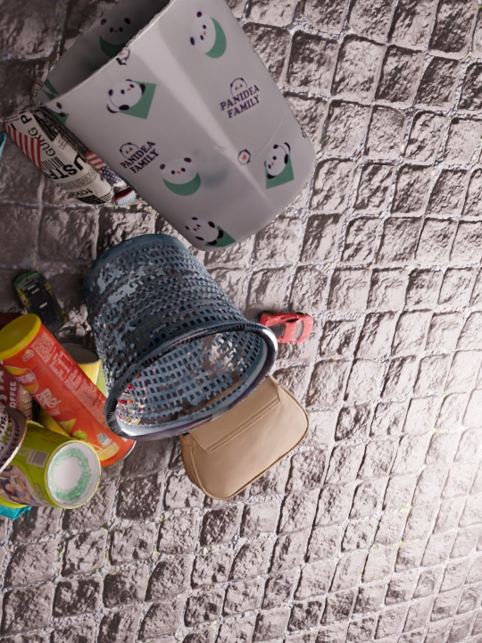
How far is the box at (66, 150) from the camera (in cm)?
97.8
